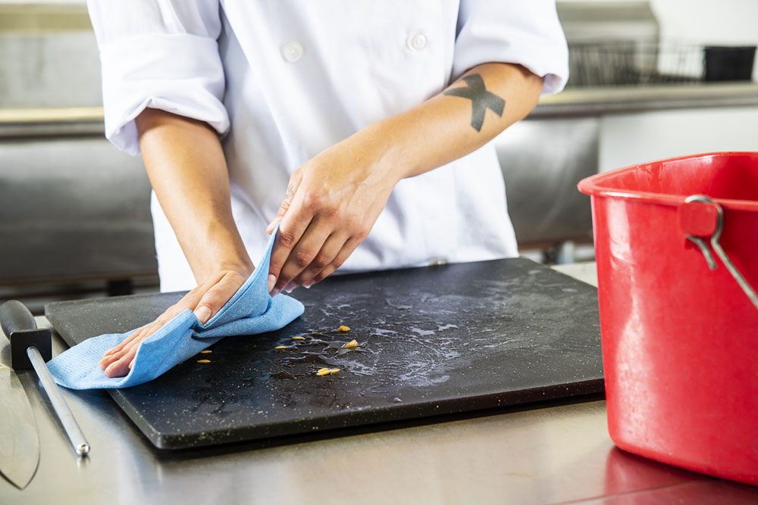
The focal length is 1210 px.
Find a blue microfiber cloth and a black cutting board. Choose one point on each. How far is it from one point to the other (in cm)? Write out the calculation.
Blue microfiber cloth: pixel (180, 335), depth ~ 97.2 cm
Black cutting board: pixel (389, 360), depth ~ 100.1 cm
Difference in the image plane ~ 17.0 cm
Depth difference = 100.1 - 97.2 = 2.9 cm
Distance = sqrt(difference in the image plane**2 + depth difference**2) = sqrt(17.0**2 + 2.9**2) = 17.2 cm
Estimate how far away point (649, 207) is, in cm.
80.4
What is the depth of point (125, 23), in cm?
127.8
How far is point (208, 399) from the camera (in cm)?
93.6
